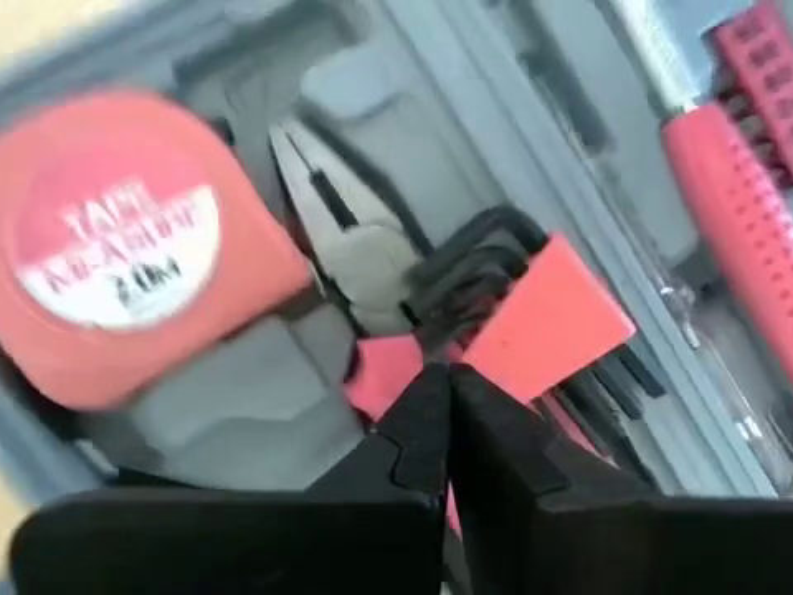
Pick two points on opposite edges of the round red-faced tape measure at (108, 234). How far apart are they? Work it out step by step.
True size ≈ 5.4 cm
Opposite edges: (33, 114), (185, 358)
Apparent size = √((185 - 33)² + (358 - 114)²) = 287 px
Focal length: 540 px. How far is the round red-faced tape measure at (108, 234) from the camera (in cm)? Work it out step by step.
Depth = focal length · true size / apparent size = 540 · 5.4 / 287 = 10.2 cm
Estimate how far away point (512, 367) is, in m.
0.120
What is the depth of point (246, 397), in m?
0.111
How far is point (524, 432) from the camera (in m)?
0.075
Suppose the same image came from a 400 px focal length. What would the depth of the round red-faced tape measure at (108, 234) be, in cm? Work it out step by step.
Depth = focal length · true size / apparent size = 400 · 5.4 / 287 = 7.5 cm
